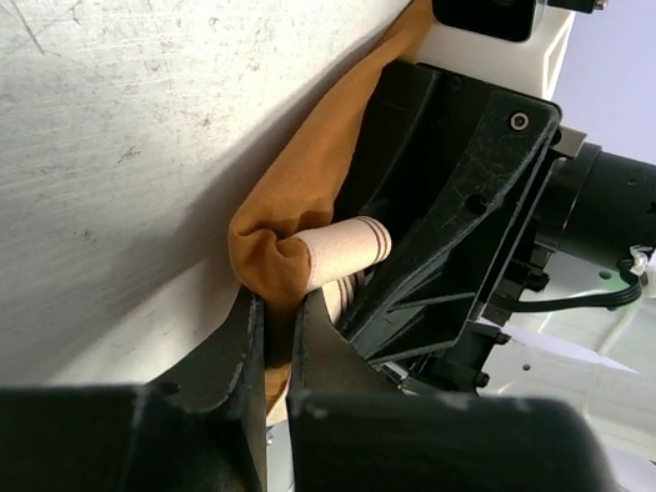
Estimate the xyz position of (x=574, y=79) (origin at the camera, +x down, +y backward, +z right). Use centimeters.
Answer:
(-21.5, -63.8, 31.7)

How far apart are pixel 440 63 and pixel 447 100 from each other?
0.021m

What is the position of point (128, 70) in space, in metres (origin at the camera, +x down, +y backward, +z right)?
(-0.033, -0.091, -0.038)

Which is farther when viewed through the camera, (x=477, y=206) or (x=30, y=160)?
(x=477, y=206)

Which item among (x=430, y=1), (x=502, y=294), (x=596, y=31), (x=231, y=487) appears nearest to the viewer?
(x=231, y=487)

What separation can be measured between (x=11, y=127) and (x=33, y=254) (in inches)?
1.10

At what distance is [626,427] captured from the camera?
35.8 centimetres

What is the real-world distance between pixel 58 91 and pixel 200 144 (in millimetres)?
45

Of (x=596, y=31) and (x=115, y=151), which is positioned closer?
(x=115, y=151)

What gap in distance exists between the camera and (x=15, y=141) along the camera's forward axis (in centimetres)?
7.8

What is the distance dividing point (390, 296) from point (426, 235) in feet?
0.085

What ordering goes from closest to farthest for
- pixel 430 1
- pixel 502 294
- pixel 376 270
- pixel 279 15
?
pixel 279 15
pixel 376 270
pixel 430 1
pixel 502 294

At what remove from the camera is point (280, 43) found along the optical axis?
5.15 inches

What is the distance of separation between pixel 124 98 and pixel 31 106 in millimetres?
19

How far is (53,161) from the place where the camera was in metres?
0.087

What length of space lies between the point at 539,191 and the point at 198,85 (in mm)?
150

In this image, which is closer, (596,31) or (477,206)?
(477,206)

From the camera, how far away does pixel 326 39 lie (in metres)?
0.151

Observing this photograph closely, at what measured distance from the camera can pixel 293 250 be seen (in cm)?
13.5

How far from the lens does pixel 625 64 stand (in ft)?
1.983

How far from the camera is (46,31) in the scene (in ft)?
0.240

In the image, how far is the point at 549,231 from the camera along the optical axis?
25.8cm

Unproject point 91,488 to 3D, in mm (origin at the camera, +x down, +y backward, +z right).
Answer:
(15, -29, -14)
